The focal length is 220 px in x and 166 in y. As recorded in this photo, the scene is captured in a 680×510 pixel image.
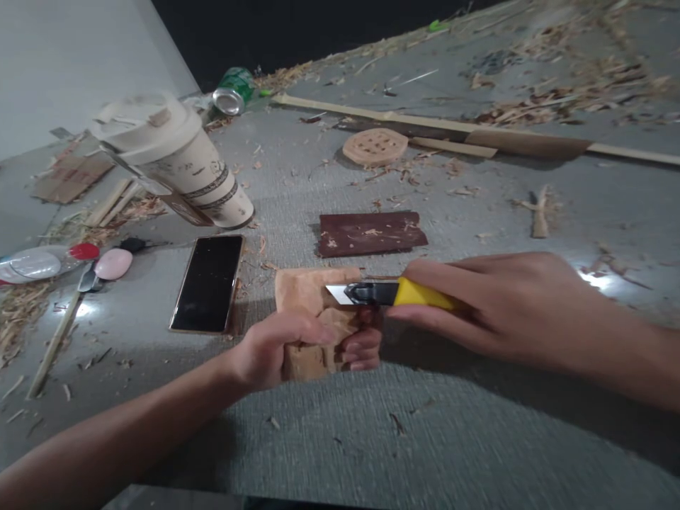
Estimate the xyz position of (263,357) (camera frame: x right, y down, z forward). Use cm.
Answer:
(-5.0, 9.1, 14.3)

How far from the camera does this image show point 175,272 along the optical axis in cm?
26.7

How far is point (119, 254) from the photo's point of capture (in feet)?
0.86

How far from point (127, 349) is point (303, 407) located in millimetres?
227

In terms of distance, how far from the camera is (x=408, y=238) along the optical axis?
10.43 inches

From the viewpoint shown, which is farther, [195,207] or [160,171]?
[195,207]

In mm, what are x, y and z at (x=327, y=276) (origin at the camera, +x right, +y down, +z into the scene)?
(-9, 21, 163)

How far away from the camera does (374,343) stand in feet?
0.59

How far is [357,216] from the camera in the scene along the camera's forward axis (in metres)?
0.28

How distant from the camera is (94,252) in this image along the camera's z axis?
0.26 metres

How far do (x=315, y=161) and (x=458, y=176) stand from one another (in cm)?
19.4

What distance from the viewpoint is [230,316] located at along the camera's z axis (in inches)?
9.32

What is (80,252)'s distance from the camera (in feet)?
0.81

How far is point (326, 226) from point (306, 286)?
148mm

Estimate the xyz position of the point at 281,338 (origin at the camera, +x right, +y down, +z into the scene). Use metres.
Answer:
(-0.037, 0.071, 0.138)

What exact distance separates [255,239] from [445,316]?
23.1 centimetres

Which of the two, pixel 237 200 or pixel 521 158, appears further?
pixel 521 158

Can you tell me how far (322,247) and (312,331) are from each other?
5.94 inches

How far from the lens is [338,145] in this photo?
14.44 inches

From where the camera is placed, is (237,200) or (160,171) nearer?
(160,171)

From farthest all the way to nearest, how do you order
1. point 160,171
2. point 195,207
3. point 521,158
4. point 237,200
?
point 521,158 > point 237,200 > point 195,207 > point 160,171

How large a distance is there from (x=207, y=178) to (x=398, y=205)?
0.23 metres

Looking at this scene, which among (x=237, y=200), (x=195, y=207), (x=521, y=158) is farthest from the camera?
(x=521, y=158)
